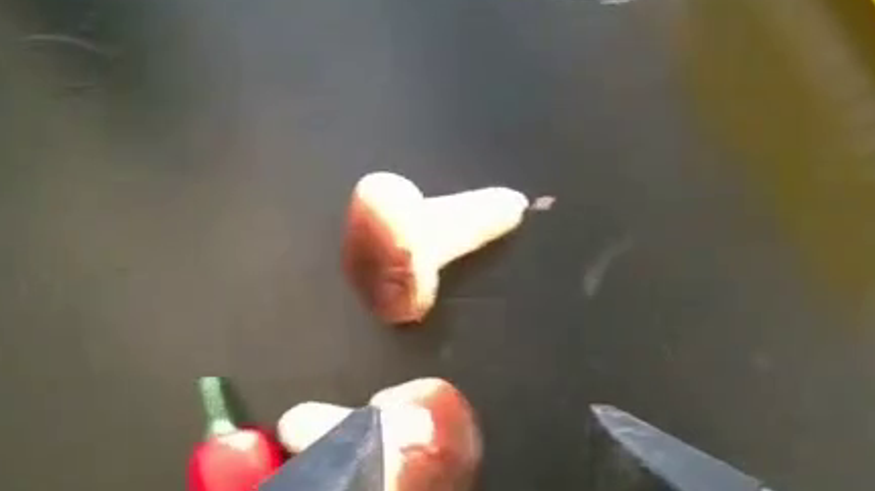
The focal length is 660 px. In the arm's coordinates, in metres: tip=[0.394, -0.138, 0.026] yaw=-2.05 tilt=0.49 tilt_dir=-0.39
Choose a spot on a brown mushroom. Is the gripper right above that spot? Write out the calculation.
Brown mushroom: at (412, 449)
Where the gripper would land: (493, 429)
Gap right in the image: about -0.017 m
Gap up in the image: about -0.003 m
Image right, in the arm's axes = (cos(yaw), sin(yaw)) = (cos(-2.05), sin(-2.05)) = (-0.461, -0.887)
Image up, in the arm's axes = (-sin(yaw), cos(yaw)) = (0.887, -0.461)
Move = gap right * image right + gap up * image up = -0.017 * (-0.461, -0.887) + (-0.003) * (0.887, -0.461) = (0.005, 0.016) m
Goal = tip + move = (0.394, -0.138) + (0.005, 0.016) = (0.399, -0.122) m
Distance to move = sqrt(0.005^2 + 0.016^2) = 0.017 m
Lined up (within 0.02 m)? 0.017 < 0.02, so yes
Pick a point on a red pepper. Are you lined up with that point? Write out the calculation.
Red pepper: at (228, 461)
Where the gripper would land: (493, 429)
Gap right in the image: about -0.053 m
Gap up in the image: about -0.006 m
Image right, in the arm's axes = (cos(yaw), sin(yaw)) = (cos(-2.05), sin(-2.05)) = (-0.461, -0.887)
Image up, in the arm's axes = (-sin(yaw), cos(yaw)) = (0.887, -0.461)
Move = gap right * image right + gap up * image up = -0.053 * (-0.461, -0.887) + (-0.006) * (0.887, -0.461) = (0.019, 0.050) m
Goal = tip + move = (0.394, -0.138) + (0.019, 0.050) = (0.413, -0.088) m
Distance to move = sqrt(0.019^2 + 0.050^2) = 0.053 m
Lined up (within 0.02 m)? 0.053 >= 0.02, so no
